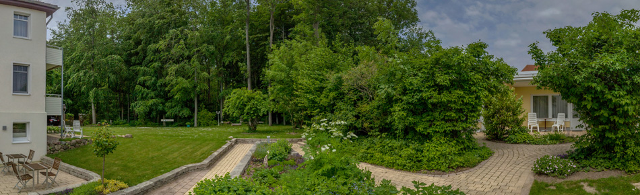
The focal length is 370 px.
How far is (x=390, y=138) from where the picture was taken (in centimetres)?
1191

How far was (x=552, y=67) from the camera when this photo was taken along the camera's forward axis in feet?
30.3

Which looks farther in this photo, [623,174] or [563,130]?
[563,130]

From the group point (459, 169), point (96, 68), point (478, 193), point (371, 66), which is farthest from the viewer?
point (96, 68)

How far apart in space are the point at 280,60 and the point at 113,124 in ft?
61.8

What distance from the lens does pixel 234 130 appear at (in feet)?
79.5

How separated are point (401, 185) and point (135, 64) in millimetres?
33903

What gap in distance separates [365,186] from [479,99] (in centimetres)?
646

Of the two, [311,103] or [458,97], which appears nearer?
[458,97]

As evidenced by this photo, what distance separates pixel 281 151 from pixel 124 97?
33.2 m

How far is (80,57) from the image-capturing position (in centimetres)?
3097

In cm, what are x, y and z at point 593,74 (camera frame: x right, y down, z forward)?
(654, -56, 874)

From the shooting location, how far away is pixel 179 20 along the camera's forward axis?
111 feet

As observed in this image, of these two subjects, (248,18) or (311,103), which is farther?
(248,18)

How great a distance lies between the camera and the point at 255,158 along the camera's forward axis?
12.0 metres

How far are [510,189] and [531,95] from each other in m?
13.5

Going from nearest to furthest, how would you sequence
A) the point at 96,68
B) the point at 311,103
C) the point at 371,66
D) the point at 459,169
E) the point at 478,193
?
the point at 478,193, the point at 459,169, the point at 371,66, the point at 311,103, the point at 96,68

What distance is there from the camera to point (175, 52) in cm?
3181

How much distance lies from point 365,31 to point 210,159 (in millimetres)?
23785

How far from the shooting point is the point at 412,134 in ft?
36.8

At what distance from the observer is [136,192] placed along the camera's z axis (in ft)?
27.5

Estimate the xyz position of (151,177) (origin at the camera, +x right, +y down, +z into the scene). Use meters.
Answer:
(-4.72, 2.24, 10.25)

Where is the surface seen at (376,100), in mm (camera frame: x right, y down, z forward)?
(1883, 101, 12219)
